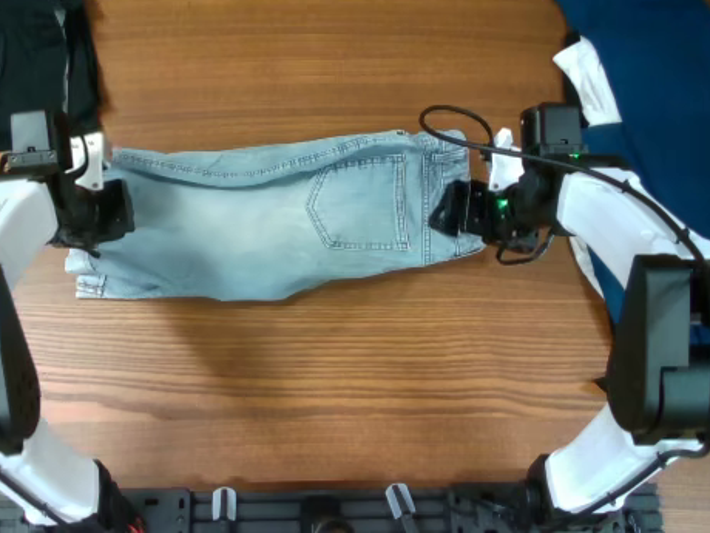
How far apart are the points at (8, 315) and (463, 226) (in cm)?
52.8
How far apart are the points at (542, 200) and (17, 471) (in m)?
0.52
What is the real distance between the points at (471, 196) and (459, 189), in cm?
2.5
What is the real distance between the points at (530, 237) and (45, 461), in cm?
59.0
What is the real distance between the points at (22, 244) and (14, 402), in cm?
15.8
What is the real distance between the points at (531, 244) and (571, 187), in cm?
22.1
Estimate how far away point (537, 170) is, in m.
0.68
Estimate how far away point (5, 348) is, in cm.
46.7
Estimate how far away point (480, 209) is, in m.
0.83
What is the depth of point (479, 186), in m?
0.83
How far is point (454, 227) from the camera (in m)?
0.85
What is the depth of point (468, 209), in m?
0.82
